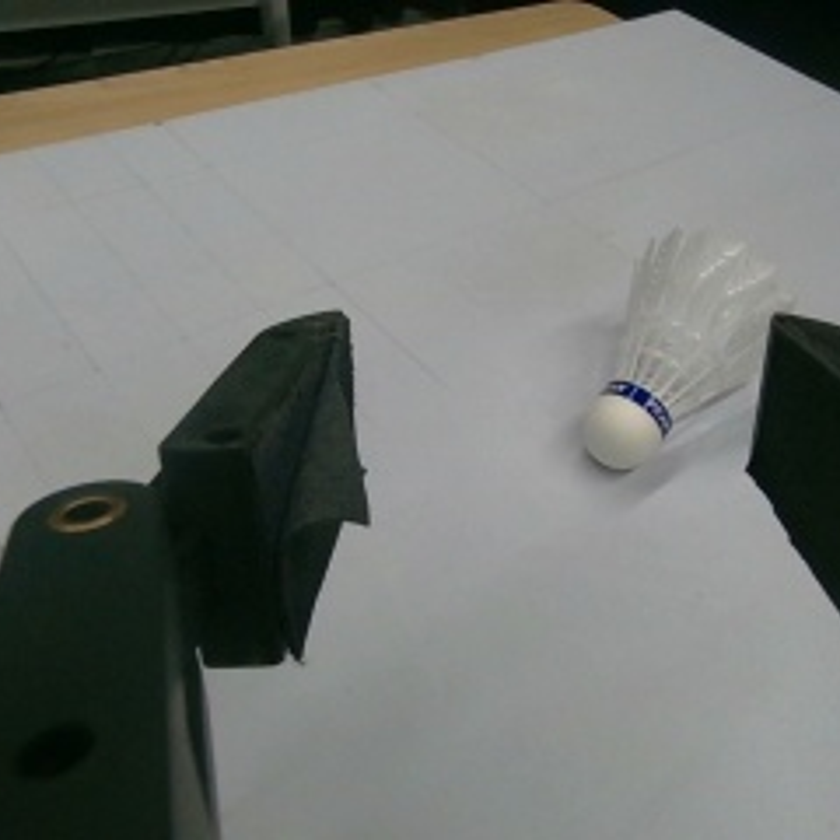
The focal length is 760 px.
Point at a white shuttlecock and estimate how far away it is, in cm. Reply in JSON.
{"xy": [712, 295], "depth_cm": 24.5}
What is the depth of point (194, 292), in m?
0.284
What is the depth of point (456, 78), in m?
0.446
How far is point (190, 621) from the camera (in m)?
0.072
